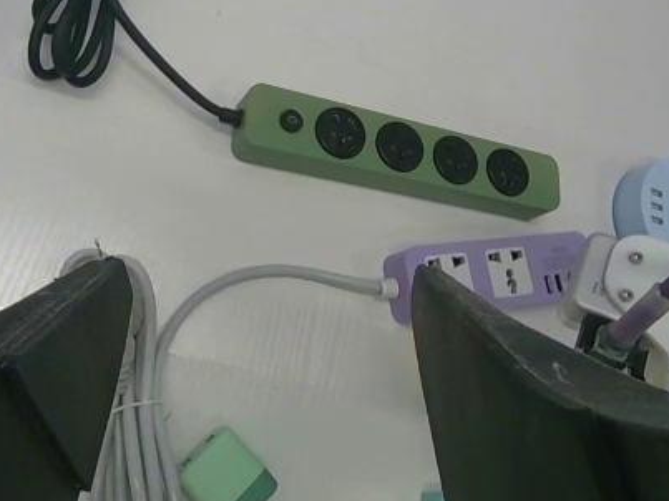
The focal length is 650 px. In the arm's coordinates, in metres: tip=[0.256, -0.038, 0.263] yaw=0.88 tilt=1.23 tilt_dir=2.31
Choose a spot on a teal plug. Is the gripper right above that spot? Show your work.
Teal plug: pixel (228, 485)
Going straight down, the gripper lands at: (138, 351)
Gap right in the image ≈ 0.053 m
Gap up in the image ≈ -0.070 m
Image right, in the arm's axes = (cos(yaw), sin(yaw)) = (cos(0.88), sin(0.88)) = (0.637, 0.771)
Image up, in the arm's axes = (-sin(yaw), cos(yaw)) = (-0.771, 0.637)
Move = gap right × image right + gap up × image up = 0.053 × (0.637, 0.771) + (-0.070) × (-0.771, 0.637) = (0.088, -0.004) m
Target = tip + move = (0.256, -0.038) + (0.088, -0.004) = (0.344, -0.042) m
Length of the move = √(0.088² + (-0.004)²) = 0.088 m
Lined up (within 0.02 m)? 0.088 ≥ 0.02, so no
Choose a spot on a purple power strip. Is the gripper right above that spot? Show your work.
Purple power strip: pixel (517, 271)
Going straight down, the gripper lands at: (138, 351)
Gap right in the image ≈ 0.255 m
Gap up in the image ≈ 0.063 m
Image right, in the arm's axes = (cos(yaw), sin(yaw)) = (cos(0.88), sin(0.88)) = (0.637, 0.771)
Image up, in the arm's axes = (-sin(yaw), cos(yaw)) = (-0.771, 0.637)
Move = gap right × image right + gap up × image up = 0.255 × (0.637, 0.771) + 0.063 × (-0.771, 0.637) = (0.114, 0.237) m
Target = tip + move = (0.256, -0.038) + (0.114, 0.237) = (0.370, 0.199) m
Length of the move = √(0.114² + 0.237²) = 0.263 m
Lined up (within 0.02 m)? 0.263 ≥ 0.02, so no
